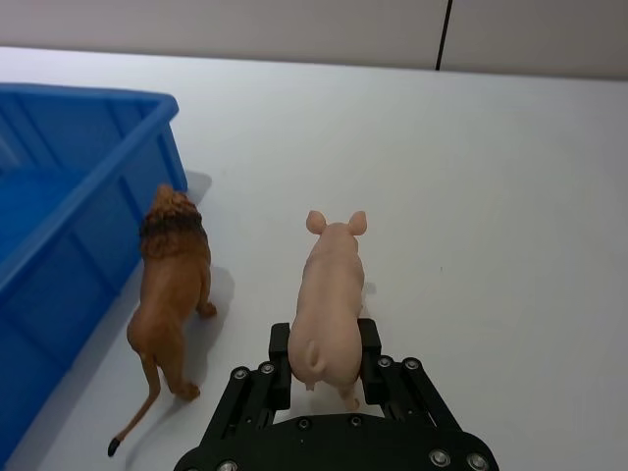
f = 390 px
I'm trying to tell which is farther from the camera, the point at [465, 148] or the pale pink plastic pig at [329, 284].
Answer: the point at [465, 148]
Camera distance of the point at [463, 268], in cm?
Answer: 24 cm
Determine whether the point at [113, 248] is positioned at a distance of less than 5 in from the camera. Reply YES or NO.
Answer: NO
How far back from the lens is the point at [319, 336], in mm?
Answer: 152 mm
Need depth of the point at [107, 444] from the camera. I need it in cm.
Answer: 18 cm
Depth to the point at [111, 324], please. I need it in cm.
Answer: 22 cm
